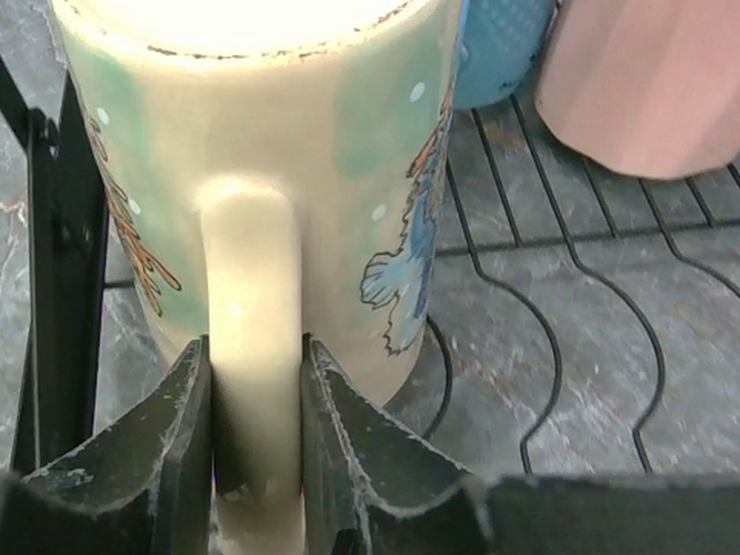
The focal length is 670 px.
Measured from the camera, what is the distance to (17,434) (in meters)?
0.15

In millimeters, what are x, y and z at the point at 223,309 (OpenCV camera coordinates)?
(-28, 6, 123)

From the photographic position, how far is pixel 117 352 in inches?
9.75

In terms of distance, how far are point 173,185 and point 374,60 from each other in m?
0.04

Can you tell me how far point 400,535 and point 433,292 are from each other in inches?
8.85

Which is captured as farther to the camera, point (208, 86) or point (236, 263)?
point (236, 263)

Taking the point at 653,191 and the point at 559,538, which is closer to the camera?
the point at 559,538

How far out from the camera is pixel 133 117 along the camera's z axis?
0.11 m

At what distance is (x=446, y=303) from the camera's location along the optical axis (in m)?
0.27

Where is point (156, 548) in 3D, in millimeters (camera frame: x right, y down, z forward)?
(-19, 24, 56)

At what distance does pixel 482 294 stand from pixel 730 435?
3.72 inches

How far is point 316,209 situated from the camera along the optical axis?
0.12m

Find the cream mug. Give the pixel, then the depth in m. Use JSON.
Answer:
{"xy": [257, 139], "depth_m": 0.108}

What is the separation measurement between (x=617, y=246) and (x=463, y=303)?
69 mm

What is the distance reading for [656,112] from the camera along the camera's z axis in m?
0.25

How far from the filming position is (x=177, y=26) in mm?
101

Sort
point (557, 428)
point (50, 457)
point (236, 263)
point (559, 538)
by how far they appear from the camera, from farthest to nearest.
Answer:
point (557, 428) > point (50, 457) > point (236, 263) > point (559, 538)

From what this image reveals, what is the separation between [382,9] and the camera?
0.343 ft
